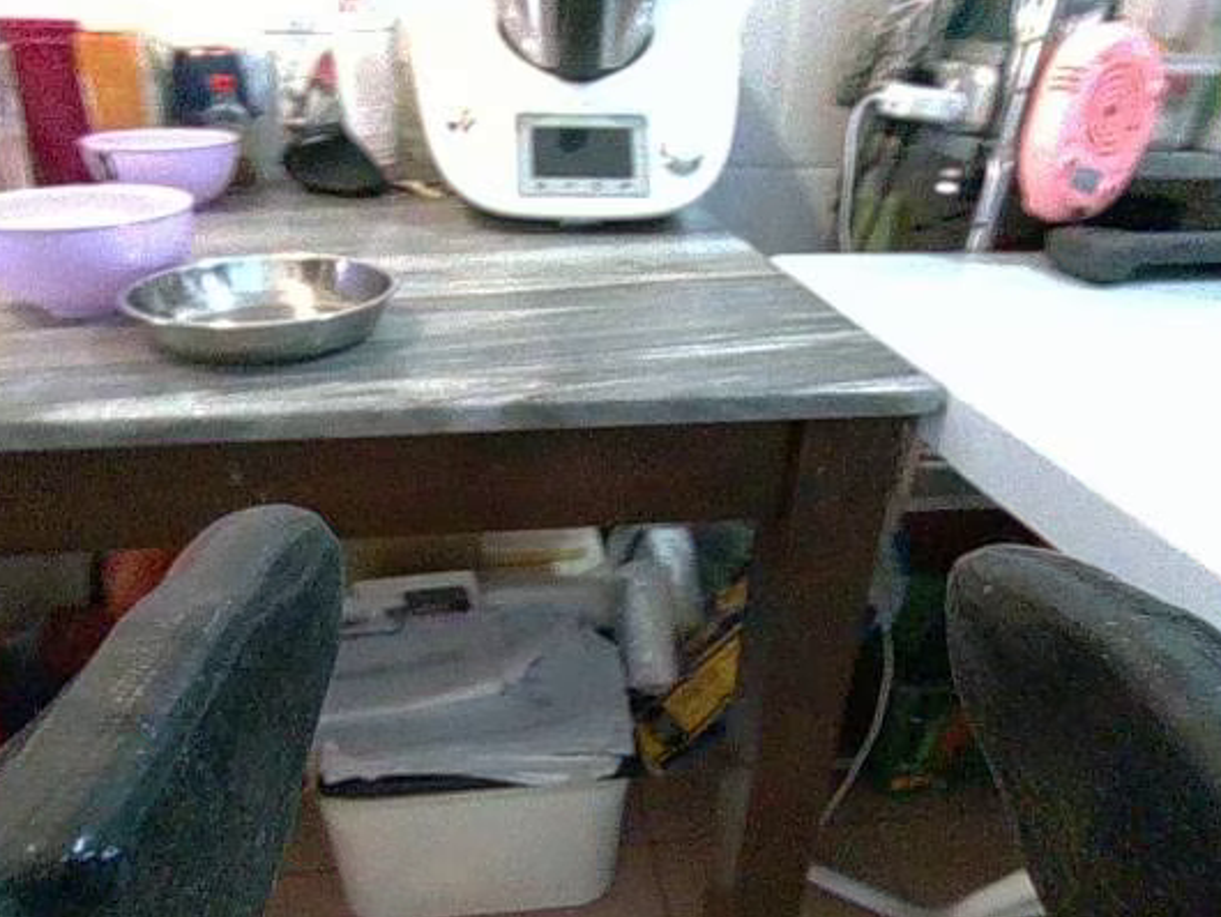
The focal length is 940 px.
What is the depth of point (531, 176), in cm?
82.1
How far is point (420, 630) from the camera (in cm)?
103.6
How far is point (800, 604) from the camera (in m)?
0.610
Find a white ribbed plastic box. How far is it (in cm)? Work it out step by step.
Pixel: (489, 851)
Edge pixels: (338, 861), (618, 845)
Span in pixels = sqrt((618 - 338)**2 + (861 - 845)**2) = 280 px
Actual span ~ 29.8 cm
Depth = focal length * actual span / span in pixels = 940 * 29.8 / 280 = 100.0 cm
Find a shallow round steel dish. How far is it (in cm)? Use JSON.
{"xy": [206, 328], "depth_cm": 49.1}
